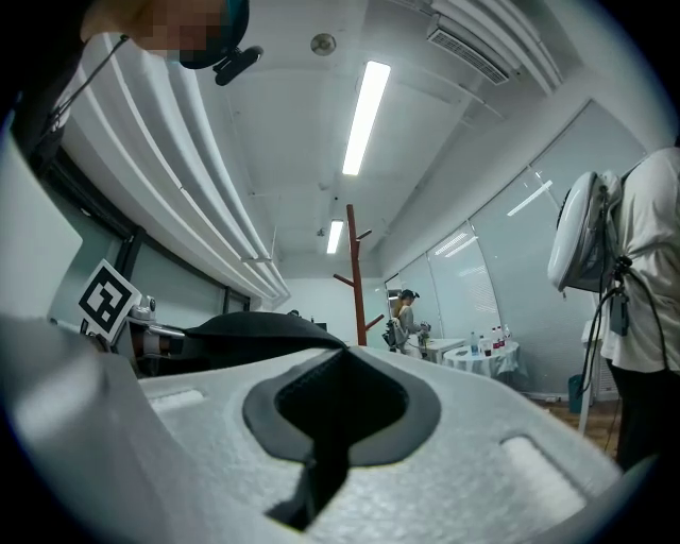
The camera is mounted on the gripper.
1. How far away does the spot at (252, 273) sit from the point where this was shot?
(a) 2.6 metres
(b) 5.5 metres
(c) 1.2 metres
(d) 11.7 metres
a
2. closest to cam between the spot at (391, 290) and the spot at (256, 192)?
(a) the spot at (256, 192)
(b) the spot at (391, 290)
a
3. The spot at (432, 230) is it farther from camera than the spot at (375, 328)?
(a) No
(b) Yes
a
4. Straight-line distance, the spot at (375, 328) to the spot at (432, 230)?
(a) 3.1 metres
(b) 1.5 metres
a
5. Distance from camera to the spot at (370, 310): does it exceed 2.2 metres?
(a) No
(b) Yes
b
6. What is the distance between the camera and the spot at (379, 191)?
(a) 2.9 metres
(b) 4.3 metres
a
